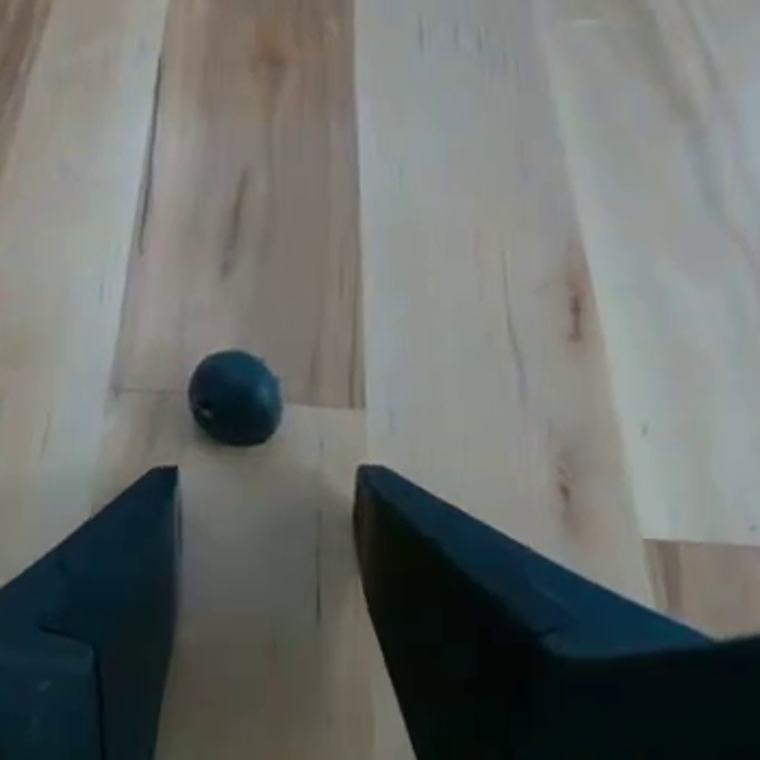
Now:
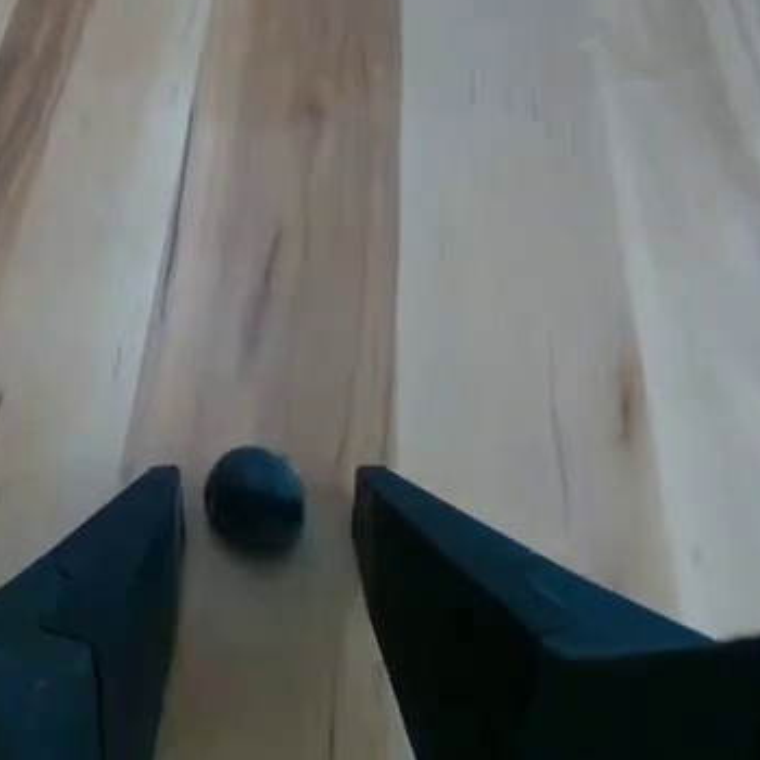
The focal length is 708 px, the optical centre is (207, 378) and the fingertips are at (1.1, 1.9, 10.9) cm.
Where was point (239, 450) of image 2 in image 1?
[220, 354]
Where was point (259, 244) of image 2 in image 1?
[228, 178]
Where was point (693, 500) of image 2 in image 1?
[640, 386]
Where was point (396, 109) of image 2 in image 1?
[350, 54]
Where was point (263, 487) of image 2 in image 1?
[243, 385]
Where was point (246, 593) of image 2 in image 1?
[232, 491]
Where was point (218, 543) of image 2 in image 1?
[202, 438]
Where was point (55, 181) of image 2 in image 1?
[33, 134]
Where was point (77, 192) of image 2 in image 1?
[54, 143]
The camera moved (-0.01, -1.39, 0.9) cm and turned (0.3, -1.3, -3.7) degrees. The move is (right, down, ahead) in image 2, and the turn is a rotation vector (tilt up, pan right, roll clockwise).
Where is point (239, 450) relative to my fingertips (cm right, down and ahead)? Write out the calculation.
Match in image 1: (220, 354)
Lens distortion: small
Corrected for the turn = (220, 354) rotated by (-0.3, 1.3, 3.7) degrees = (237, 359)
Disparity in y = 359 - 450 = -91 px
Pixels from centre = 359 - 378 = -19 px
Depth = (focal length * move down - pixels from centre * move ahead) / disparity = (708 * (-1.39) - (-19) * 0.9) / (-91) = (-984.12 - (-17.1)) / (-91) = -967.02 / (-91) = 10.6 cm
Right of the camera = (x - centre x) * depth / focal length = (239 - 207) * 10.6 / 708 = 0.5 cm
Down from the camera = (y - centre y) * depth / focal length = (450 - 378) * 10.6 / 708 = 1.1 cm
Offset = (right, down, depth) - fingertips = (0.5, 1.1, 10.6) - (1.1, 1.9, 10.9) = (-0.6, -0.8, -0.3) cm
Between the fingers? yes
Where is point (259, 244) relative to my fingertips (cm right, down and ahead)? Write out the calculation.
Match in image 1: (228, 178)
Lens distortion: small
Corrected for the turn = (228, 178) rotated by (-0.3, 1.3, 3.7) degrees = (257, 184)
Disparity in y = 184 - 244 = -60 px
Pixels from centre = 184 - 378 = -194 px
Depth = (focal length * move down - pixels from centre * move ahead) / disparity = (708 * (-1.39) - (-194) * 0.9) / (-60) = (-984.12 - (-174.6)) / (-60) = -809.52 / (-60) = 13.5 cm
Right of the camera = (x - centre x) * depth / focal length = (259 - 207) * 13.5 / 708 = 1.0 cm
Down from the camera = (y - centre y) * depth / focal length = (244 - 378) * 13.5 / 708 = -2.6 cm
Offset = (right, down, depth) - fingertips = (1.0, -2.6, 13.5) - (1.1, 1.9, 10.9) = (-0.1, -4.5, 2.6) cm
Between the fingers? no
